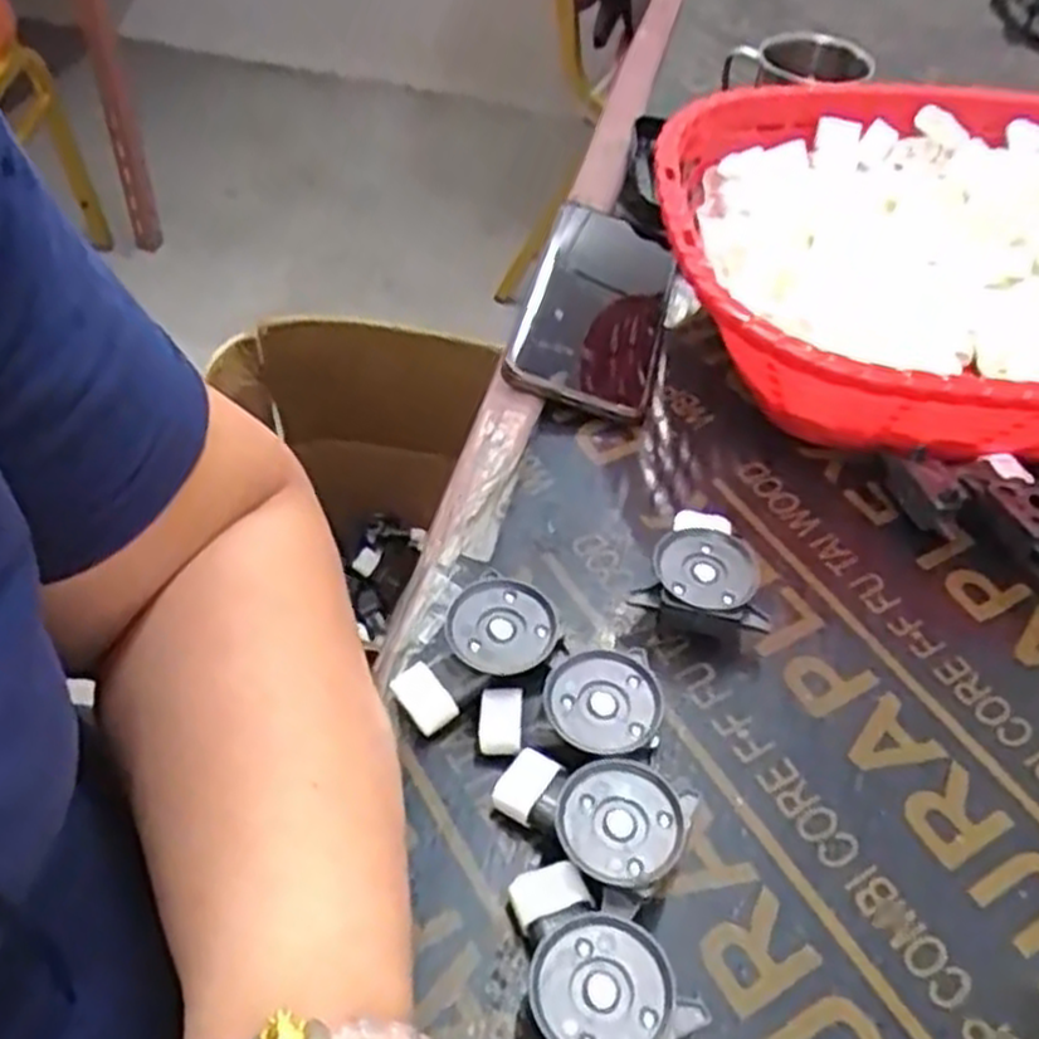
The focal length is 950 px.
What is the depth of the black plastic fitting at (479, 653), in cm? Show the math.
Edge pixels: (394, 697), (547, 598)
Actual size ≈ 7.2 cm
Size in the image = √((547 − 394)² + (697 − 598)²) = 182 px
Distance = focal length × actual size / size in the image = 950 × 7.2 / 182 = 37.6 cm
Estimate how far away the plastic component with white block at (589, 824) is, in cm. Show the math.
Edge pixels: (515, 757), (678, 860)
Actual size ≈ 6.7 cm
Size in the image = √((678 − 515)² + (860 − 757)²) = 193 px
Distance = focal length × actual size / size in the image = 950 × 6.7 / 193 = 33.0 cm
